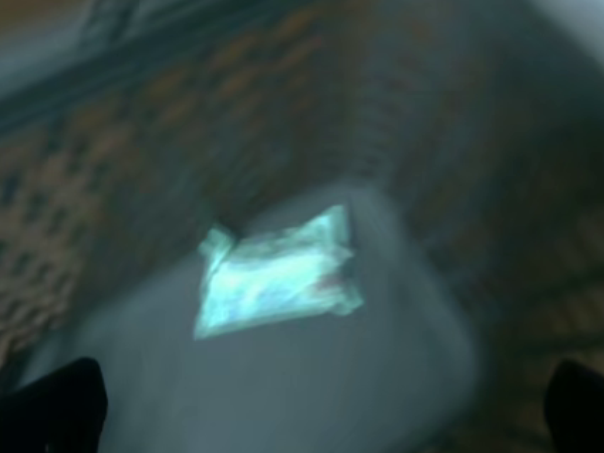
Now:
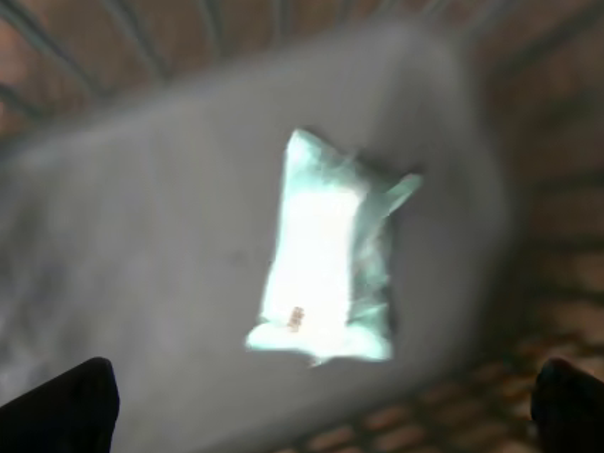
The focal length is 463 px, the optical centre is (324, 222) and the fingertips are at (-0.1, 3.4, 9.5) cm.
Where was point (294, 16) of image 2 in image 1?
[262, 198]
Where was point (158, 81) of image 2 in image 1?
[167, 264]
